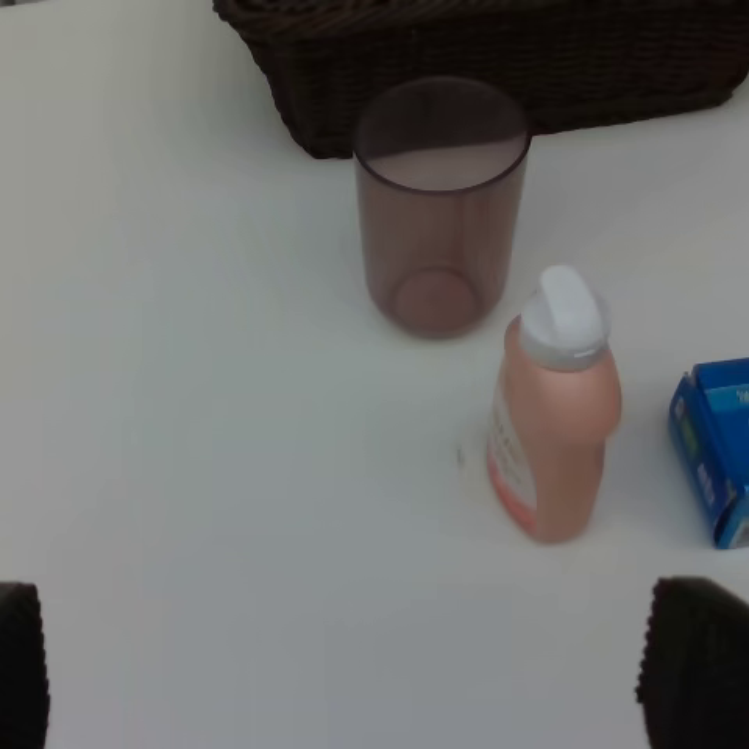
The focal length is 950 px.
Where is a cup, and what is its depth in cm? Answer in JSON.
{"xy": [440, 205], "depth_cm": 36.4}
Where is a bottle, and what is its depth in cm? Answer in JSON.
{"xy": [554, 412], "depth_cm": 31.6}
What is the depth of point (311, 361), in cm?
44.6
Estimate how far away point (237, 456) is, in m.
0.417
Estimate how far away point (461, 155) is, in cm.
38.6
